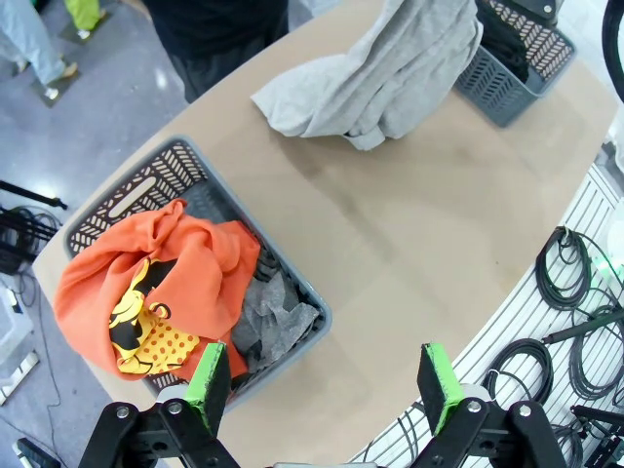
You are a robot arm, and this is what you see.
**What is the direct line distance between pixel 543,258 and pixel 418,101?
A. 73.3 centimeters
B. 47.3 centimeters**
B.

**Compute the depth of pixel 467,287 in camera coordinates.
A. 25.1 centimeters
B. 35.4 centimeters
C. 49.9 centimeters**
C.

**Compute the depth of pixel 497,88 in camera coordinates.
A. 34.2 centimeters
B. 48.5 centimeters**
B.

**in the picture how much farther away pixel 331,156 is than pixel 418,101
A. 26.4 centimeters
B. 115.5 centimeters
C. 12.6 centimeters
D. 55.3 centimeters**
C.

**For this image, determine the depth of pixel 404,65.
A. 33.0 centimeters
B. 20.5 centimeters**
A.

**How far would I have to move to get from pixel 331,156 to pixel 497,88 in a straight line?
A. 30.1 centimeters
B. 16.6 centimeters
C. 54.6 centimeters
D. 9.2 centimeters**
A.

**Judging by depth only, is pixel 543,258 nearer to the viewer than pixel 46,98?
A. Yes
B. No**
A.

